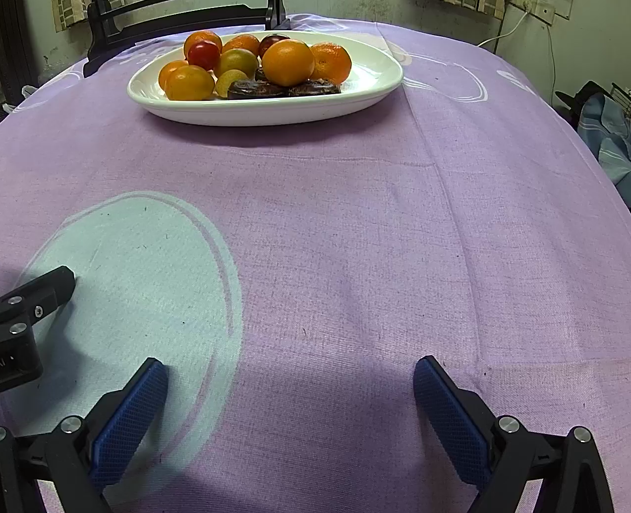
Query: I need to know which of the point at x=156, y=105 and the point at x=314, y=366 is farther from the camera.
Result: Looking at the point at x=156, y=105 and the point at x=314, y=366, the one further back is the point at x=156, y=105.
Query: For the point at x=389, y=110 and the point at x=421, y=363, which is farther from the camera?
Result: Of the two, the point at x=389, y=110 and the point at x=421, y=363, the farther is the point at x=389, y=110.
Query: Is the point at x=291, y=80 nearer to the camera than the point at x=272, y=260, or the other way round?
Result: Between the point at x=272, y=260 and the point at x=291, y=80, the lens is nearest to the point at x=272, y=260.
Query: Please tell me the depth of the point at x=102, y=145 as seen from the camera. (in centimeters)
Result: Measured from the camera, the point at x=102, y=145 is 20.2 centimeters away.
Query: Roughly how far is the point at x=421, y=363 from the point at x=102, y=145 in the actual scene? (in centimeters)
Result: In the real scene, the point at x=421, y=363 and the point at x=102, y=145 are separated by 27.7 centimeters, point to point.
